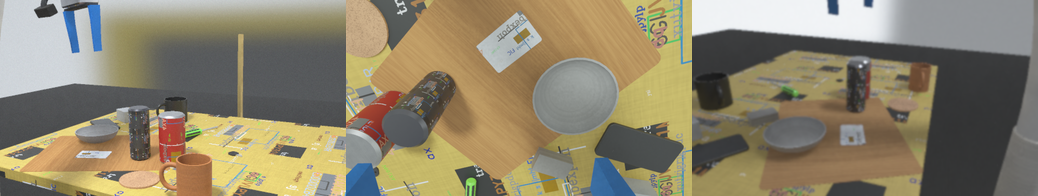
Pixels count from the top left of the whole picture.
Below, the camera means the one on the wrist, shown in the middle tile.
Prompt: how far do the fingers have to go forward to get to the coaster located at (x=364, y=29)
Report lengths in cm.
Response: 28.4cm.

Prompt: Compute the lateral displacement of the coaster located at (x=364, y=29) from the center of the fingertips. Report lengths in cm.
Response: Left: 19.6cm.

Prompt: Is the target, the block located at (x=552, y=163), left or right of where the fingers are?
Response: Right.

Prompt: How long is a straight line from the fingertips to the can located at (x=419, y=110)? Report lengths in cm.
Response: 18.8cm.

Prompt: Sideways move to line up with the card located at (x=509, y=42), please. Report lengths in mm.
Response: Right: 15mm.

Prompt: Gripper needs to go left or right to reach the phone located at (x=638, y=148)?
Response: Right.

